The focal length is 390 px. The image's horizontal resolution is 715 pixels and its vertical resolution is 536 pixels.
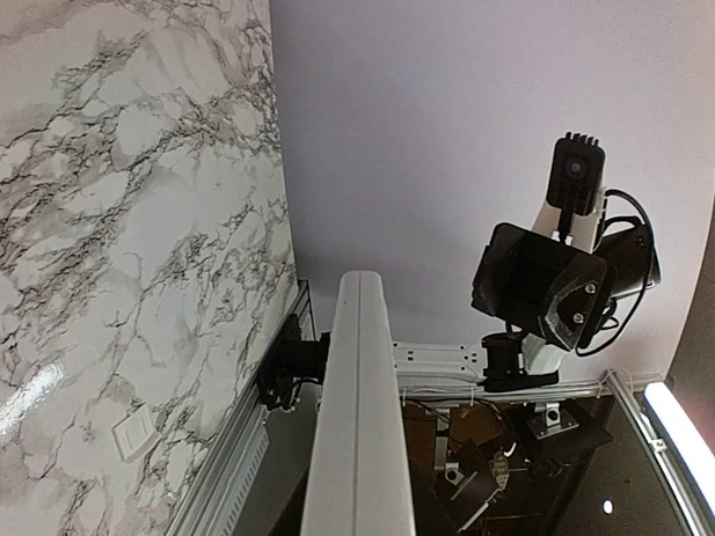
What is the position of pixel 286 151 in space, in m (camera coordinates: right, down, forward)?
(-0.133, -0.219, 0.705)

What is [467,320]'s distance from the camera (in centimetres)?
79.8

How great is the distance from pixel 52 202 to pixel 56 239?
0.080ft

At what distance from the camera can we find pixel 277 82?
65.4 centimetres

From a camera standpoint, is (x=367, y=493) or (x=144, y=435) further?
(x=144, y=435)

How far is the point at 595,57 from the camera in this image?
56.5 cm

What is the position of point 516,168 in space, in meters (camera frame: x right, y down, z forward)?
(0.294, -0.185, 0.670)

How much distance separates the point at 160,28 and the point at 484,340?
0.618 meters

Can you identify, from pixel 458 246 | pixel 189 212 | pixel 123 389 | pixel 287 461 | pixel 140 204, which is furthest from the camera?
pixel 458 246

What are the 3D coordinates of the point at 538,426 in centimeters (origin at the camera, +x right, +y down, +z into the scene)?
(45.1, 39.6, 85.2)

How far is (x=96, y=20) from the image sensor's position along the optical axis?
212mm

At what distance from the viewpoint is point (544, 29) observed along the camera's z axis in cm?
56.5

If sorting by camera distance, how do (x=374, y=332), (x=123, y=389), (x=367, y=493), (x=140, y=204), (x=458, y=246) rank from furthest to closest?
(x=458, y=246) > (x=140, y=204) > (x=123, y=389) > (x=374, y=332) > (x=367, y=493)

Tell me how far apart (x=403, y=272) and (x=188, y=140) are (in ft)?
1.668

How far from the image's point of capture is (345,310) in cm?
11.5

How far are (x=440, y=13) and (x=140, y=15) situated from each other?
0.520 m

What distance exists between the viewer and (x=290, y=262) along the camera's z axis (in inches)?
28.00

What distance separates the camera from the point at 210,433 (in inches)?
15.52

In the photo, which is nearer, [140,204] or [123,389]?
[123,389]

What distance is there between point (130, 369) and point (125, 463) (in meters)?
0.079

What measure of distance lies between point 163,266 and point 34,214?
0.153m

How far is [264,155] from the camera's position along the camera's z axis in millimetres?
584

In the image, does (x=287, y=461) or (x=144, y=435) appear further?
(x=287, y=461)
